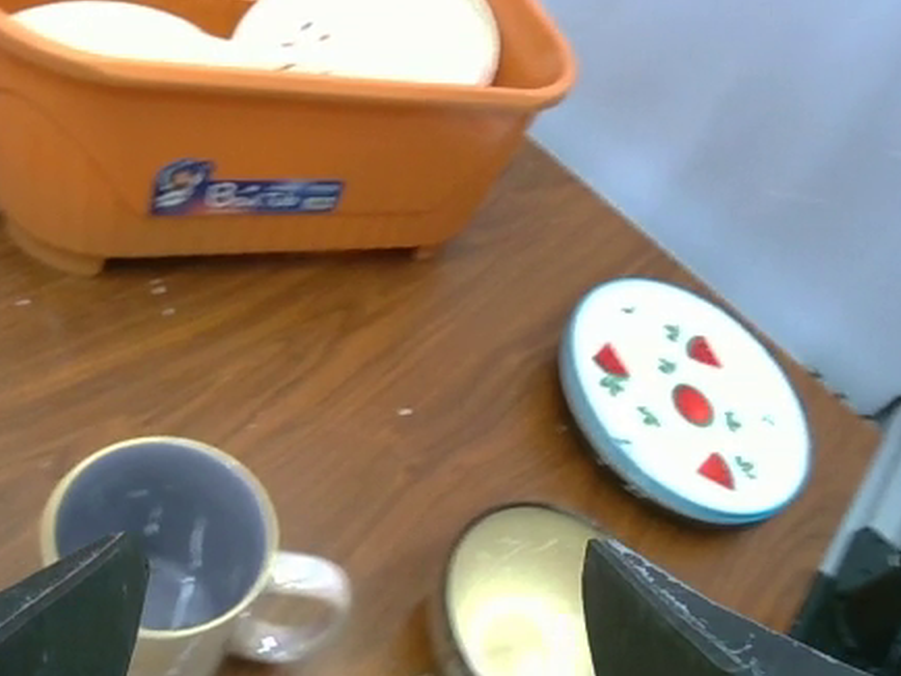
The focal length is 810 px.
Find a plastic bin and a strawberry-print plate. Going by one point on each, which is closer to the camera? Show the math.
Plastic bin: at (82, 133), depth ~ 41.3 cm
Strawberry-print plate: at (679, 403), depth ~ 59.8 cm
Comparison: 41.3 < 59.8
Closer to the camera: plastic bin
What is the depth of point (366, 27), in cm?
62.8
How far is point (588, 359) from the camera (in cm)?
57.9
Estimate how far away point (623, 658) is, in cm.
12.1
